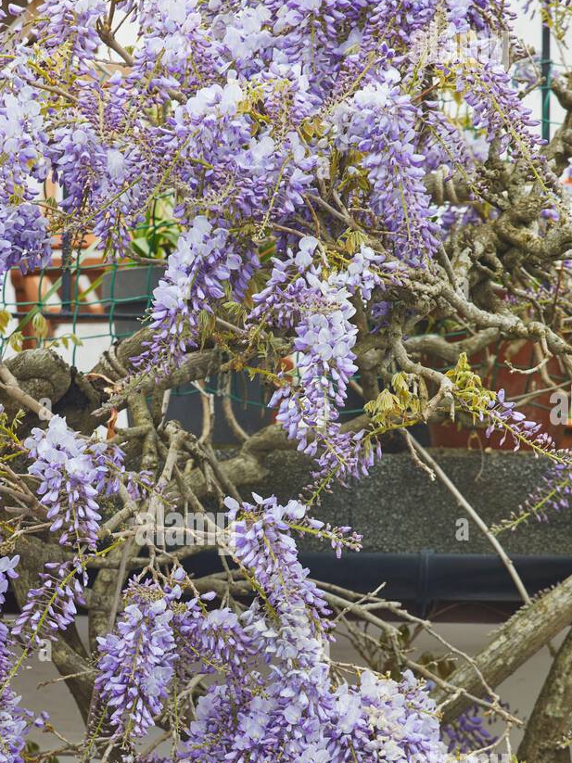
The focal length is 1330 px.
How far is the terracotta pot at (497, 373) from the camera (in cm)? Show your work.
Edges: (429, 428), (562, 429)
Actual span ≈ 32.1 cm
Span in the image = √((562 - 429)² + (429 - 428)²) = 133 px
Depth = focal length · actual span / span in the image = 1330 · 32.1 / 133 = 321.0 cm
